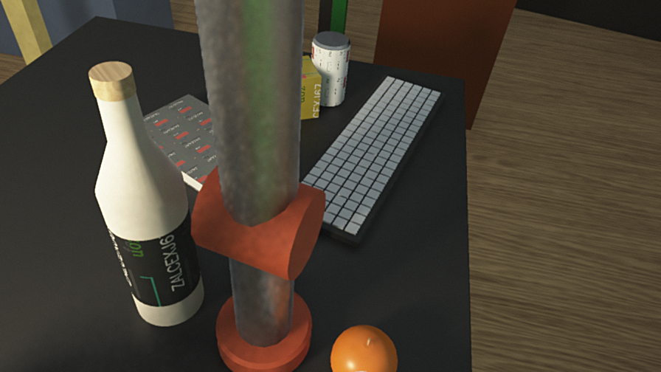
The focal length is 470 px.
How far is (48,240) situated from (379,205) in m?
0.442

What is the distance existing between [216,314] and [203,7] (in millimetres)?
393

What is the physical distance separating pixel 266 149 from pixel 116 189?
17.0 centimetres

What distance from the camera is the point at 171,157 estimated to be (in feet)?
2.312

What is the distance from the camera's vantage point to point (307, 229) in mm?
376

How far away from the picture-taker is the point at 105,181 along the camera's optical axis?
398 millimetres

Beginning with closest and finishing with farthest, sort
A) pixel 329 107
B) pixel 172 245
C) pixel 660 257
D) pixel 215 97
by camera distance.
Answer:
pixel 215 97, pixel 172 245, pixel 329 107, pixel 660 257

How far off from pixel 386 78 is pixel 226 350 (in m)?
0.633

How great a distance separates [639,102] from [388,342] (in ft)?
8.304

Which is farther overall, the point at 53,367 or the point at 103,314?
the point at 103,314

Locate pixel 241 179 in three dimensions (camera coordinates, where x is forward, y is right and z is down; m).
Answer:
(0.321, -0.061, -0.004)

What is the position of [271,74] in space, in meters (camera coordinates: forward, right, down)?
(0.265, -0.034, -0.063)

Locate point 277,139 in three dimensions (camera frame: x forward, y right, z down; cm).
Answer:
(30.1, -3.4, -3.0)

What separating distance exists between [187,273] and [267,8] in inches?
13.21

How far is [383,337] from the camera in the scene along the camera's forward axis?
1.564 feet

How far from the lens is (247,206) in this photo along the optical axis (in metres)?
0.339

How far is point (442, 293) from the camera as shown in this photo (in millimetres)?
593

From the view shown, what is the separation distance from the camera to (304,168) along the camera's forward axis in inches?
29.28

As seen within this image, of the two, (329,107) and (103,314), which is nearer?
(103,314)

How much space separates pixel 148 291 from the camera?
48.2 centimetres

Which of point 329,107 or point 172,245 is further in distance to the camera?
point 329,107

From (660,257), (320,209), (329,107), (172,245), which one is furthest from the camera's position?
(660,257)

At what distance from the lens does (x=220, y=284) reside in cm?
57.5
